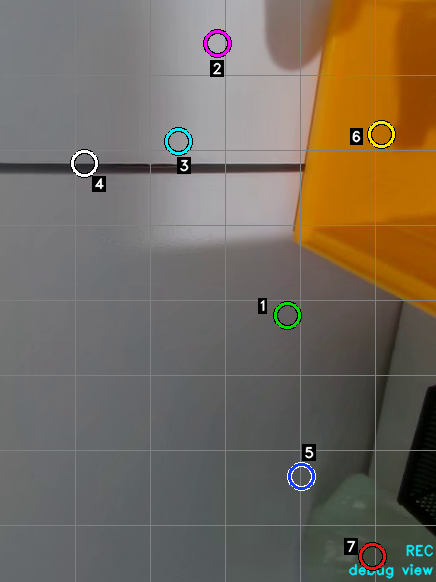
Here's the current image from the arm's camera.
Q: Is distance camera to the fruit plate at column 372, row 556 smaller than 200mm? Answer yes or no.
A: no
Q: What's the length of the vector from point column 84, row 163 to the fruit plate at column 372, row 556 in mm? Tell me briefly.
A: That's roughly 374mm.
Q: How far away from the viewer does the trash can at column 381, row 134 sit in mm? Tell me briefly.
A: 363mm from the camera.
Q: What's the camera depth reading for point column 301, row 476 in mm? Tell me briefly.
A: Maybe 484mm.
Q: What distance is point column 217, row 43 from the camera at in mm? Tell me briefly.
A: Close to 316mm.
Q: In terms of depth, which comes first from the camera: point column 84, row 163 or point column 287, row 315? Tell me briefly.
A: That would be point column 84, row 163.
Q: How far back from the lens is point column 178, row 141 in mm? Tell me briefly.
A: The camera is 325mm from point column 178, row 141.
